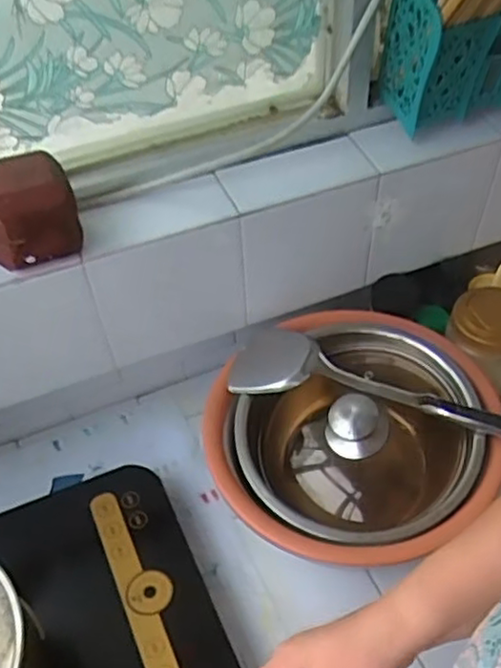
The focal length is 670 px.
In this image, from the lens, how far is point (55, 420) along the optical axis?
82.6 centimetres

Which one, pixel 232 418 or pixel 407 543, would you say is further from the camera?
pixel 232 418

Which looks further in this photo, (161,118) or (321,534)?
(161,118)

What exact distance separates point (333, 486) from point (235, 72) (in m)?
0.430

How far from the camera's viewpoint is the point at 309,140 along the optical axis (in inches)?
27.74

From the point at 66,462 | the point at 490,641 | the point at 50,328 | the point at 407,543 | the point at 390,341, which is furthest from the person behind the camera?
the point at 66,462

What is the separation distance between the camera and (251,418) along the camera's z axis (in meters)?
0.673

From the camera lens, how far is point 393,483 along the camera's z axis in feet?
2.360

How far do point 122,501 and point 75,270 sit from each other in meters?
0.245

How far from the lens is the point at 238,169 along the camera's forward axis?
2.219 ft

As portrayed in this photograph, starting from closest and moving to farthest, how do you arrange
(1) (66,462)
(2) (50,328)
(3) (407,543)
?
(3) (407,543) → (2) (50,328) → (1) (66,462)

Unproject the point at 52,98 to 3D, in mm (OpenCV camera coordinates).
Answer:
(-167, -197, 607)

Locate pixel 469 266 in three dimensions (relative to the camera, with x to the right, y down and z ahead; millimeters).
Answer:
(276, -83, 841)

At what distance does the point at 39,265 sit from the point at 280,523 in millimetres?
304

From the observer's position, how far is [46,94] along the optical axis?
60.2 cm

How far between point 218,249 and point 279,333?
0.123 meters

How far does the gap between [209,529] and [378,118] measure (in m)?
0.473

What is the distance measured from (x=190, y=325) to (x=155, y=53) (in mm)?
256

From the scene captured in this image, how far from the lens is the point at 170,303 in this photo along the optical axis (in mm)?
688

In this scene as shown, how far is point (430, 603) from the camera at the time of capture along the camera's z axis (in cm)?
41.3

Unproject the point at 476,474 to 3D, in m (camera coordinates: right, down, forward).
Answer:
(0.214, 0.134, 0.614)

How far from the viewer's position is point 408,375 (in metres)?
0.720

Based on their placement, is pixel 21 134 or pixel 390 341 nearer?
pixel 21 134
